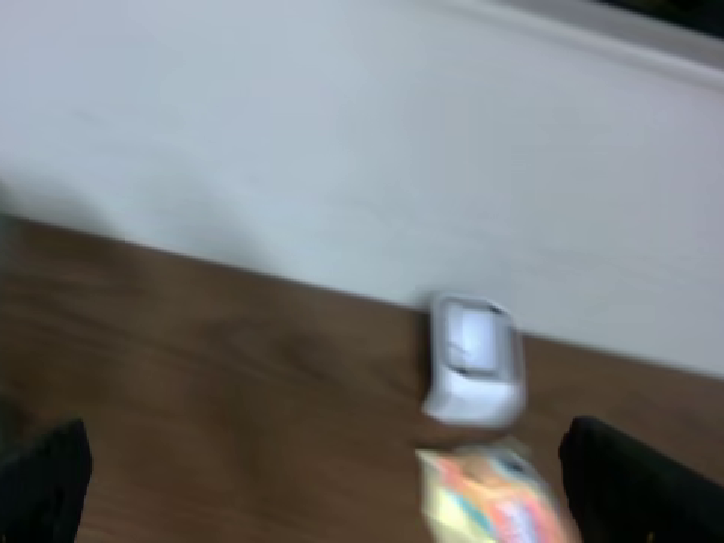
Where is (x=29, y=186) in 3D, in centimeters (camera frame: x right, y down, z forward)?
(-37.7, -9.7, 52.2)

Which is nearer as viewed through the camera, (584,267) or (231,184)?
(231,184)

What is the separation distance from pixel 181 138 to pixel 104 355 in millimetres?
235

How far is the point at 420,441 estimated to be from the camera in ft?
1.739

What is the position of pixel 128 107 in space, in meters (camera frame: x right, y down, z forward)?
(-0.227, -0.159, 0.457)

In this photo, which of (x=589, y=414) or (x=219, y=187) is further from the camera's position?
(x=589, y=414)

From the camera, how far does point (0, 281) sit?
0.495 metres

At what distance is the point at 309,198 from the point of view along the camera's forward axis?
527mm

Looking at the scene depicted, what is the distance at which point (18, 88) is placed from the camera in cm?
44.4

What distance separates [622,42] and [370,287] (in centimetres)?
35.7

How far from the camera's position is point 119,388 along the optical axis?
1.518ft

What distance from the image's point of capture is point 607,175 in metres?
0.501

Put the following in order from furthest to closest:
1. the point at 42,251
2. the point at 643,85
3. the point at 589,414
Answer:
the point at 589,414
the point at 42,251
the point at 643,85

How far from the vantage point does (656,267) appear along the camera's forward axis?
58.8cm

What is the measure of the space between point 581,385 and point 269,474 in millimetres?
425

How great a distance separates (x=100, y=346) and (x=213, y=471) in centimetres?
17.6

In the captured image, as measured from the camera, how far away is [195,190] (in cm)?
52.3

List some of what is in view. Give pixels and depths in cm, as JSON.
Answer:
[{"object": "scanner", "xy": [474, 358], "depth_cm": 53.9}]
